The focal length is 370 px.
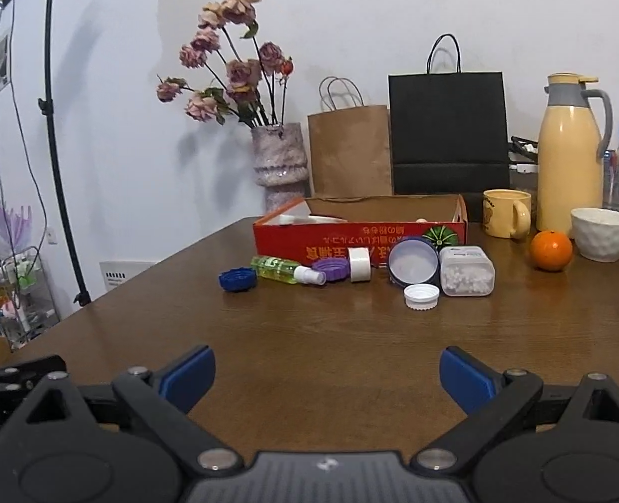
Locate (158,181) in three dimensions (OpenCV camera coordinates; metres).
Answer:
(-0.512, -0.238, 1.171)

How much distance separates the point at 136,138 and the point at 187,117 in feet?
0.777

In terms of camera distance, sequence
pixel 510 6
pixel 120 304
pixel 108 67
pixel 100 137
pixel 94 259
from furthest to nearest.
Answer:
pixel 94 259, pixel 100 137, pixel 108 67, pixel 510 6, pixel 120 304

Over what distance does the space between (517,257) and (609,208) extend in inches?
12.88

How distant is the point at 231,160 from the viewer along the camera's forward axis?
3.453 feet

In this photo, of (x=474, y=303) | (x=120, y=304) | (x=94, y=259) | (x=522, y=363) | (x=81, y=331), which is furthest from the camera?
(x=94, y=259)

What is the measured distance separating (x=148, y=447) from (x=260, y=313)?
1.308 feet

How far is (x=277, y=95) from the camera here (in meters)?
0.936

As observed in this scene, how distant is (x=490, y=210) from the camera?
0.637 m

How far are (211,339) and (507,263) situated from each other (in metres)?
0.429

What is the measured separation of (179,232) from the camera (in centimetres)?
120.3

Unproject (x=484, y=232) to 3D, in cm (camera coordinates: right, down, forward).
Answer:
(34.0, -3.8, 67.1)

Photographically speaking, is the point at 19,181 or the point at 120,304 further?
the point at 19,181

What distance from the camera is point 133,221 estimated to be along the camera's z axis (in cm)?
126.4

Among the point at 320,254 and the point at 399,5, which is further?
the point at 399,5

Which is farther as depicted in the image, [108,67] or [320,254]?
[108,67]

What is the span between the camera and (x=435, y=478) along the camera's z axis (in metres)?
0.050

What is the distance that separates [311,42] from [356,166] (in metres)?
0.363

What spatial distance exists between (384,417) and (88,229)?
4.956 feet

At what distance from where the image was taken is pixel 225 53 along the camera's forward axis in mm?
945

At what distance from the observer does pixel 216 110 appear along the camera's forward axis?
0.827 m

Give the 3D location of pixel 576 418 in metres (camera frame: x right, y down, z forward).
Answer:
(0.056, 0.035, 0.058)

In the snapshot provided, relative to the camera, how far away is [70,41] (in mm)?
1129
